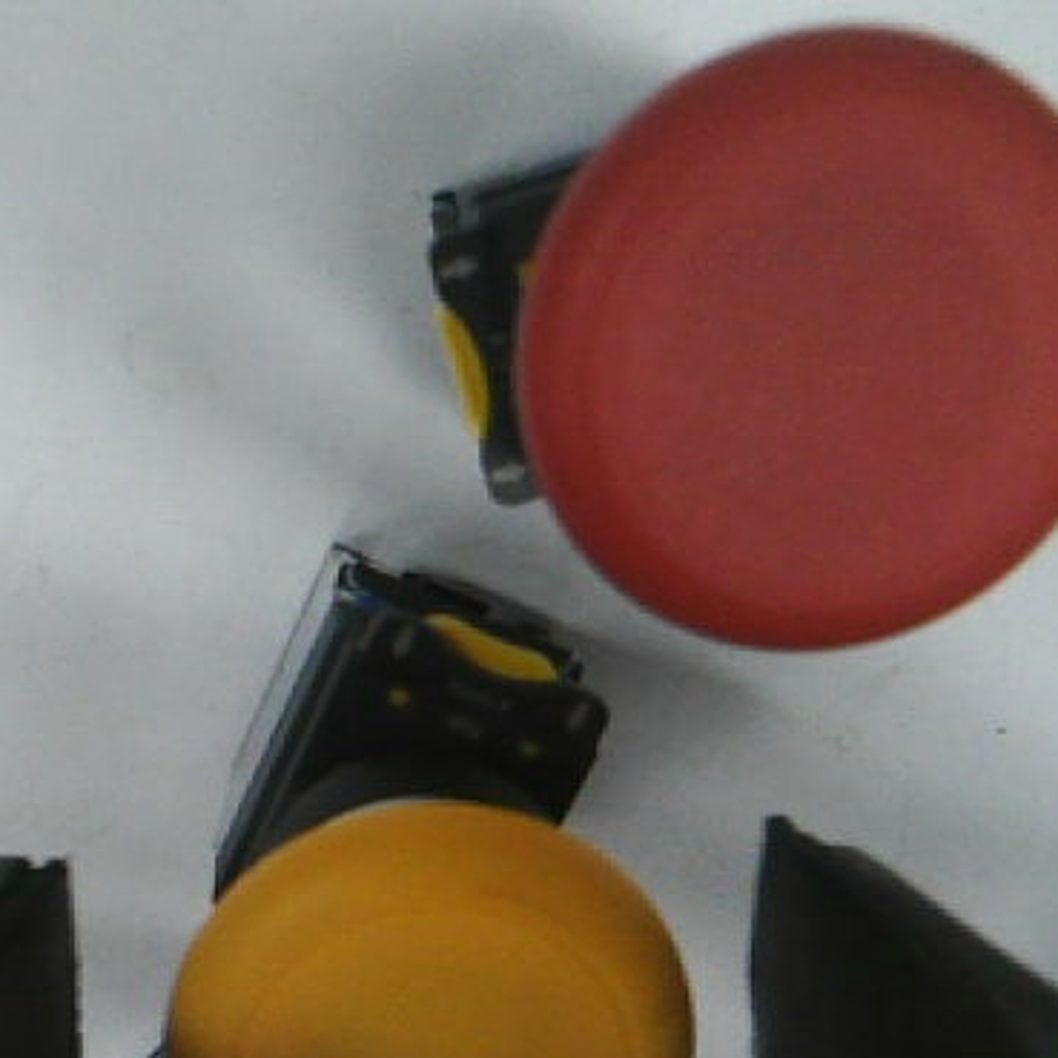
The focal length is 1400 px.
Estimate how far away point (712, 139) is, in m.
0.084
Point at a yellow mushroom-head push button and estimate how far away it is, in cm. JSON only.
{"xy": [431, 1010], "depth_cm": 9.8}
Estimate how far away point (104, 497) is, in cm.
16.3
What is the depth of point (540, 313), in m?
0.089
